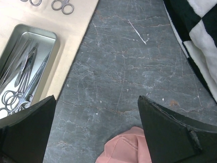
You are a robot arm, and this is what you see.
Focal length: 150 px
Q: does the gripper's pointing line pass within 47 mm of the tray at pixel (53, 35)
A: No.
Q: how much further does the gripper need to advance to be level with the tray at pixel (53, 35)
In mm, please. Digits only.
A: 179
